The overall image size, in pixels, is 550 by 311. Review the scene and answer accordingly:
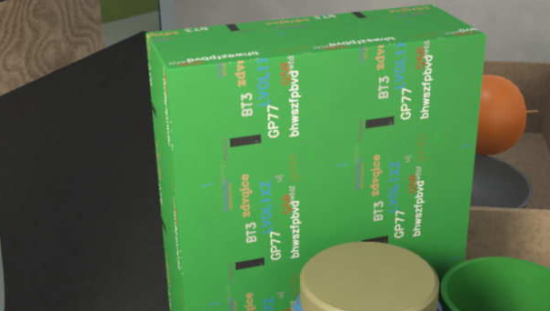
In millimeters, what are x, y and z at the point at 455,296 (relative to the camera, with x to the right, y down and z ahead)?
(100, 78, 465)

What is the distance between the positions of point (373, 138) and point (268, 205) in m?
0.06

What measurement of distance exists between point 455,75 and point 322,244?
0.11 meters

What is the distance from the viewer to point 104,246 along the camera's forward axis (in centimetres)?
66.1

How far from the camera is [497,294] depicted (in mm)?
476

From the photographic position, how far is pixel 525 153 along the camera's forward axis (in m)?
0.79

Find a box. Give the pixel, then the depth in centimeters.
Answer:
(304,167), 42.5 centimeters

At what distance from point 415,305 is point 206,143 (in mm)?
124

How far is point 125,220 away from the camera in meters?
0.70

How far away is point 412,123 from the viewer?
43.3cm

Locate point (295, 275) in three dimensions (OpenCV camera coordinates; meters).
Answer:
(0.011, 0.064, 0.451)

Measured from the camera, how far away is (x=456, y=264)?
0.48 m

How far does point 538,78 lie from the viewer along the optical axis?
81.1 centimetres

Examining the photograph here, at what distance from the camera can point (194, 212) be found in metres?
0.42
